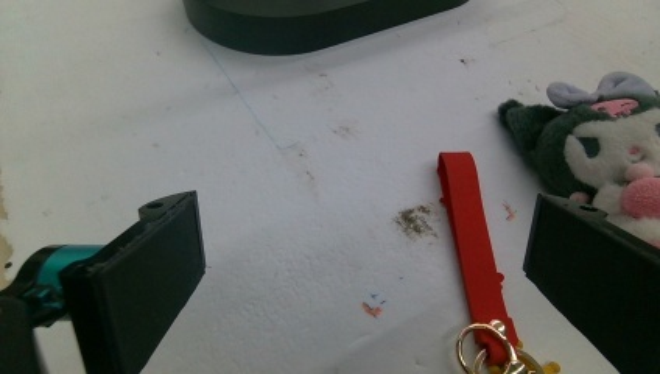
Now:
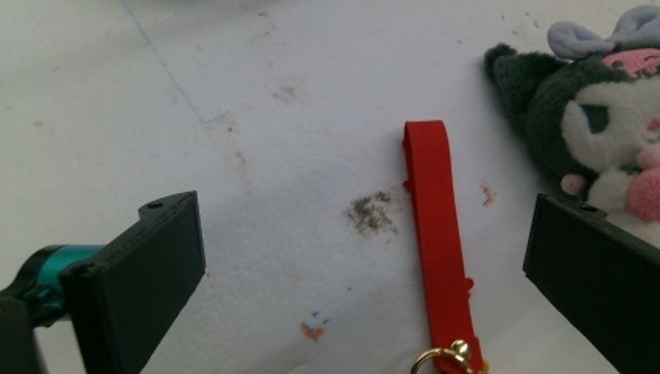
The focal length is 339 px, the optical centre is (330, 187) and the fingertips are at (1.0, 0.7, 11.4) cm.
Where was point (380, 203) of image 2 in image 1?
[422, 214]
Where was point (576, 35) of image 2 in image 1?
[568, 90]
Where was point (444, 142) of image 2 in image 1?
[472, 167]
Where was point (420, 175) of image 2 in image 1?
[455, 191]
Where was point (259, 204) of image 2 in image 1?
[325, 210]
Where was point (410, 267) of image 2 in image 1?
[449, 263]
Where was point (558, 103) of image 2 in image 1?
[559, 137]
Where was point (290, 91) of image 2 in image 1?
[346, 129]
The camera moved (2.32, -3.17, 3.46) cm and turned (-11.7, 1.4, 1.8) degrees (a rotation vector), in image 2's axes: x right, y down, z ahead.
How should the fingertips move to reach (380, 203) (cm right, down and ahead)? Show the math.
Match in image 1: (422, 214)
Lens distortion: small
Corrected for the turn = (422, 214) rotated by (11.7, -1.4, -1.8) degrees = (413, 142)
Disparity in y = 142 - 203 = -61 px
Pixels from centre = 142 - 187 = -45 px
Depth = (focal length * move down - pixels from centre * move ahead) / disparity = (339 * (-3.17) - (-45) * 3.46) / (-61) = (-1074.63 - (-155.7)) / (-61) = -918.93 / (-61) = 15.1 cm
Right of the camera = (x - centre x) * depth / focal length = (380 - 330) * 15.1 / 339 = 2.2 cm
Down from the camera = (y - centre y) * depth / focal length = (203 - 187) * 15.1 / 339 = 0.7 cm
Offset = (right, down, depth) - fingertips = (2.2, 0.7, 15.1) - (1.0, 0.7, 11.4) = (1.2, 0.0, 3.7) cm
Is that point where the fingertips would close? no
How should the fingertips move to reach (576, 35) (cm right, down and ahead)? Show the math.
Match in image 1: (568, 90)
Lens distortion: small
Corrected for the turn = (568, 90) rotated by (11.7, -1.4, -1.8) degrees = (571, 4)
Disparity in y = 4 - 35 = -31 px
Pixels from centre = 4 - 187 = -183 px
Depth = (focal length * move down - pixels from centre * move ahead) / disparity = (339 * (-3.17) - (-183) * 3.46) / (-31) = (-1074.63 - (-633.18)) / (-31) = -441.45 / (-31) = 14.2 cm
Right of the camera ≈ 10.5 cm
Down from the camera ≈ -6.4 cm
Offset = (right, down, depth) - fingertips = (10.5, -6.4, 14.2) - (1.0, 0.7, 11.4) = (9.5, -7.1, 2.8) cm
Is that point where the fingertips would close? no
